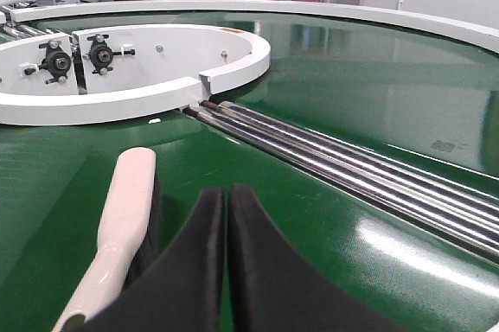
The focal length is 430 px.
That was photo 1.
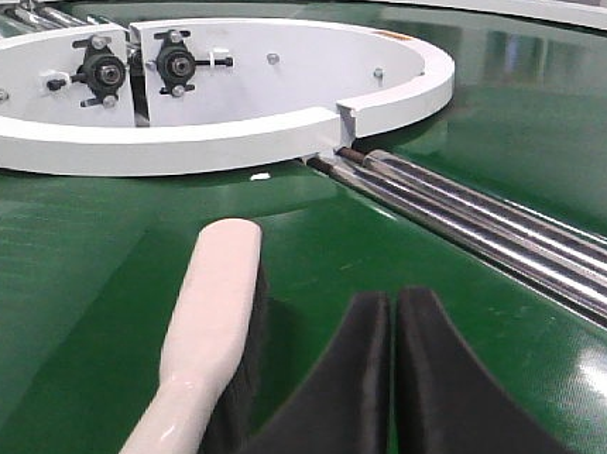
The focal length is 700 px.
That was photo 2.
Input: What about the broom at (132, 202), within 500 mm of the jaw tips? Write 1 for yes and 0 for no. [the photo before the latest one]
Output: 1
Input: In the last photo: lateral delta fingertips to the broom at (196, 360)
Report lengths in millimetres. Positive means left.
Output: +81
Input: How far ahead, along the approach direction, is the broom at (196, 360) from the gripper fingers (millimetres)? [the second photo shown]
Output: 149
